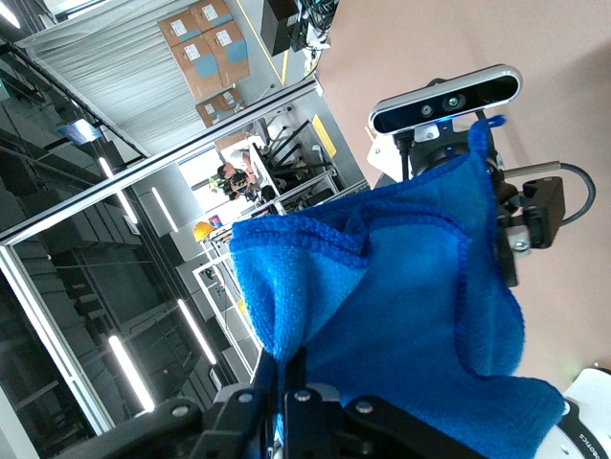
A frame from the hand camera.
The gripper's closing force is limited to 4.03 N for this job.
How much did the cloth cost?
Can't tell from the photo.
Of the towel at x=411, y=306 and the spot at x=554, y=222, which one is farther from the camera?
the spot at x=554, y=222
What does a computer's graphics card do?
It processes images and video so they can be shown on a screen.
Please tell me the depth of the spot at x=333, y=251 as seen from the camera.
roughly 13.9 cm
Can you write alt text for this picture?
A robot gripper holds a bright blue cloth in a tilted view of an indoor workspace.
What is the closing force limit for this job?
The closing force is limited to 4.03 N.
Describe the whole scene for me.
A black gripper at the bottom edge holds up a blue cloth, with a camera on a mount just behind it. The view is tilted, showing an indoor work area with long ceiling lights, stacked cardboard boxes and a person in the background.
